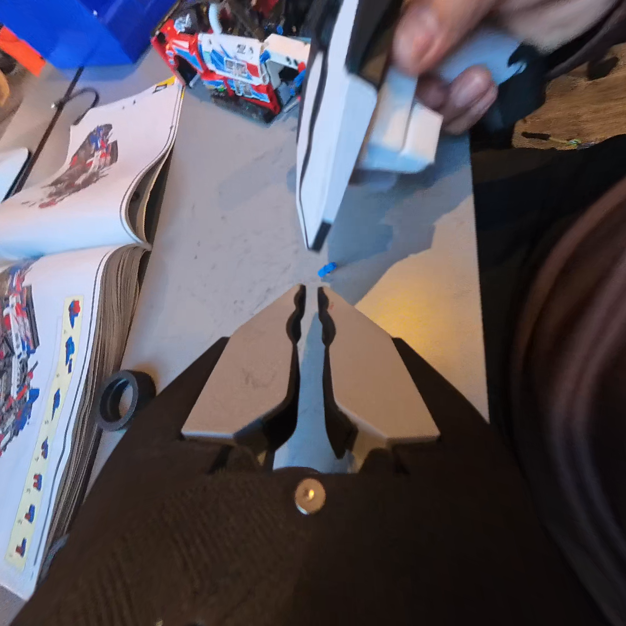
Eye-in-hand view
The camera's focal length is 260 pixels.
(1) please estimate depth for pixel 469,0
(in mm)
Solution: 96 mm
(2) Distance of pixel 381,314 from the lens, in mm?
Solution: 161 mm
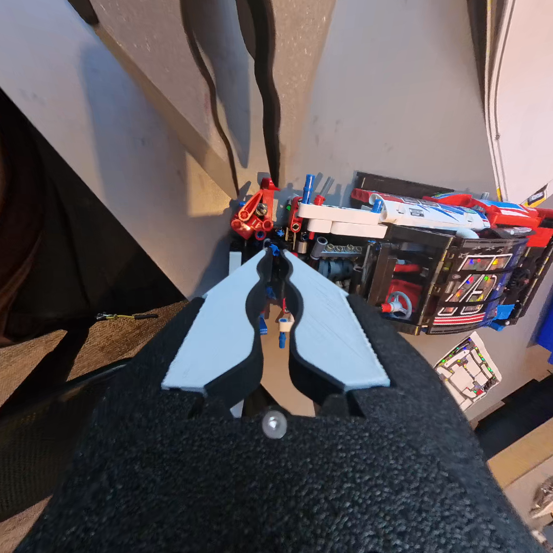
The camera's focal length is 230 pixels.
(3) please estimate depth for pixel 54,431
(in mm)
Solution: 189 mm
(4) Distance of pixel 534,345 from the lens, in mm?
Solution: 362 mm
